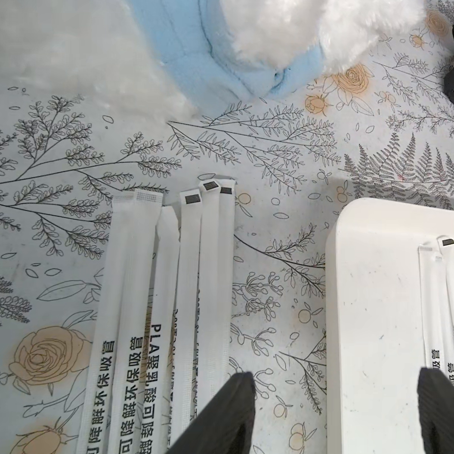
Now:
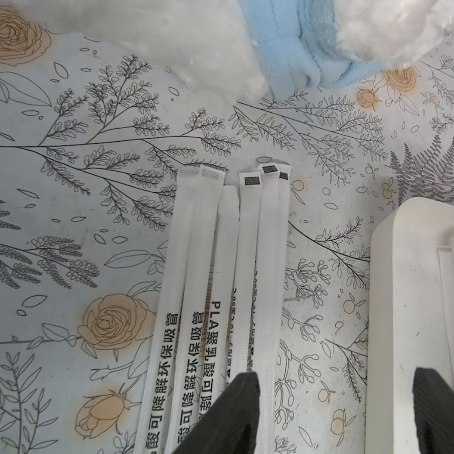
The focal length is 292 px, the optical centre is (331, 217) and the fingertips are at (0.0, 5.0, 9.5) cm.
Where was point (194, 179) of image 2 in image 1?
[129, 203]
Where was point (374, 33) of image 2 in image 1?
[266, 39]
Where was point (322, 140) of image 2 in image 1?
[268, 150]
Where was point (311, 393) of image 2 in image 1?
[265, 409]
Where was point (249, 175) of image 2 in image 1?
[189, 194]
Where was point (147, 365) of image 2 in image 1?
[84, 396]
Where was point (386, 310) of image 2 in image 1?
[335, 316]
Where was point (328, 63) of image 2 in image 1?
[247, 75]
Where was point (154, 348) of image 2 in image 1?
[90, 378]
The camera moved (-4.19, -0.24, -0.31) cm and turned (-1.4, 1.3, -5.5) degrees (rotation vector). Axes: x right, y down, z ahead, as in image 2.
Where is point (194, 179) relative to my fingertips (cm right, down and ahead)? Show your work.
Same point in image 1: (129, 203)
Lens distortion: small
With the camera's turn undone = (129, 203) rotated by (1.4, -1.3, 5.5) degrees = (121, 176)
Disparity in x = 121 - 194 = -73 px
Pixels from centre = 121 - 331 = -210 px
Depth = (focal length × move right - pixels from centre × move ahead) / disparity = (292 × (-4.19) - (-210) × (-0.31)) / (-73) = (-1223.48 - 65.1) / (-73) = -1288.58 / (-73) = 17.7 cm
Right of the camera = (x - centre x) × depth / focal length = (194 - 331) × 17.7 / 292 = -8.3 cm
Down from the camera = (y - centre y) × depth / focal length = (179 - 217) × 17.7 / 292 = -2.3 cm
From the fingertips = (right, down, depth) - fingertips = (-8.3, -2.3, 17.7) - (0.0, 5.0, 9.5) = (-8.3, -7.3, 8.2) cm
Between the fingers? no
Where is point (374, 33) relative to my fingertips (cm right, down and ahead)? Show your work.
Same point in image 1: (266, 39)
Lens distortion: small
With the camera's turn undone = (266, 39) rotated by (1.4, -1.3, 5.5) degrees = (276, 22)
Disparity in x = 276 - 374 = -98 px
Pixels from centre = 276 - 331 = -55 px
Depth = (focal length × move right - pixels from centre × move ahead) / disparity = (292 × (-4.19) - (-55) × (-0.31)) / (-98) = (-1223.48 - 17.05) / (-98) = -1240.53 / (-98) = 12.7 cm
Right of the camera ≈ 1.8 cm
Down from the camera ≈ -7.5 cm
From the fingertips = (right, down, depth) - fingertips = (1.8, -7.5, 12.7) - (0.0, 5.0, 9.5) = (1.8, -12.5, 3.2) cm
Between the fingers? no
